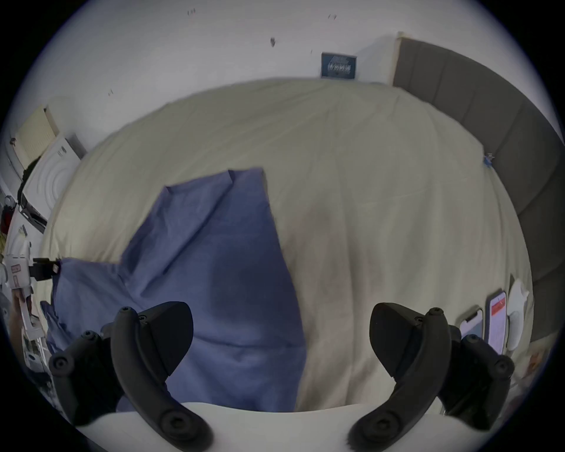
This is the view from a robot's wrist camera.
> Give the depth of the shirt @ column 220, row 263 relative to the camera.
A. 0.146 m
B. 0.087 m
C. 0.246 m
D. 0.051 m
A
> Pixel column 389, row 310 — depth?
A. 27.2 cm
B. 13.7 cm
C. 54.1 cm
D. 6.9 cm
D
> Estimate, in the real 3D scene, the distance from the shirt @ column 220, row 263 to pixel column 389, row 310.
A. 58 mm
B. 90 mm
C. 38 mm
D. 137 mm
D
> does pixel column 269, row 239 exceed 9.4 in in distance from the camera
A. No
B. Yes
A
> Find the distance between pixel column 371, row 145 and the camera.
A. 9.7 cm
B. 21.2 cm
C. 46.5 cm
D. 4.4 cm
B
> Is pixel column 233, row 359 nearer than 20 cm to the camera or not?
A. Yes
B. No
A
